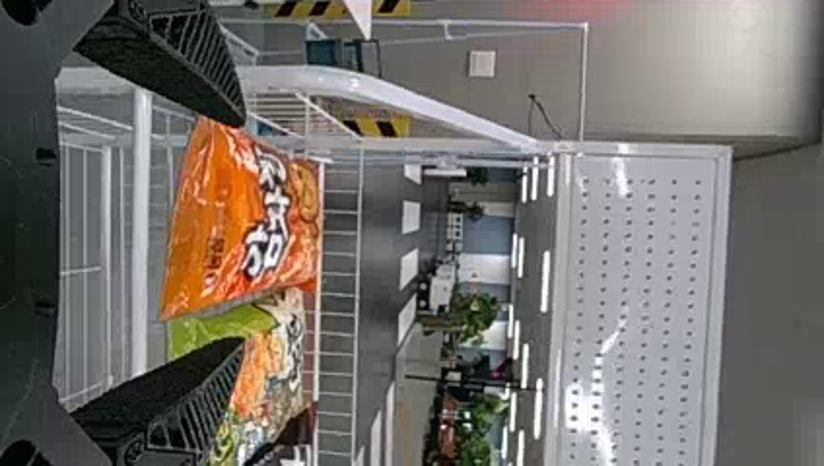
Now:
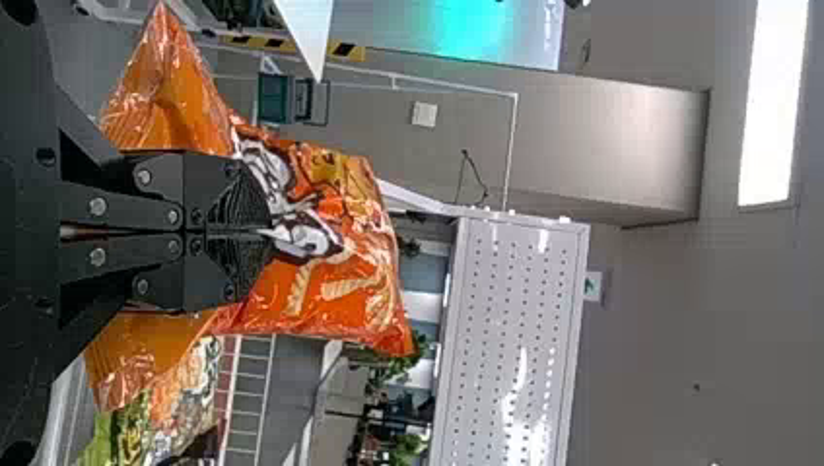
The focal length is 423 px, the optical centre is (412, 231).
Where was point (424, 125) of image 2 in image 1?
[482, 75]
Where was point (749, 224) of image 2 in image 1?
out of view
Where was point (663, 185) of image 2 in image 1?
[772, 108]
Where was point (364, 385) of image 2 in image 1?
[440, 349]
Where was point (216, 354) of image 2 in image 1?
[298, 334]
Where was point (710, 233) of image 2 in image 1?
out of view
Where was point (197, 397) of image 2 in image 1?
[284, 381]
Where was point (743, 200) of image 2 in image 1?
out of view
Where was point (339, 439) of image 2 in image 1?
[420, 402]
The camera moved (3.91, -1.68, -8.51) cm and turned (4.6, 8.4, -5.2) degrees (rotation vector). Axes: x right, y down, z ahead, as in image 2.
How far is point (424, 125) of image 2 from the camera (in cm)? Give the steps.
In image 1: (482, 75)
Lens distortion: small
Without the rotation = (482, 75) rotated by (-4.6, -8.4, 5.2) degrees = (430, 118)
Parallax in y = 118 - 125 = -7 px, too small to triangulate
Depth ~ 225.5 cm
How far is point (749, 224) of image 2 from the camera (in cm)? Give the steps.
In image 1: out of view, so can't triangulate
Depth ~ 187.9 cm
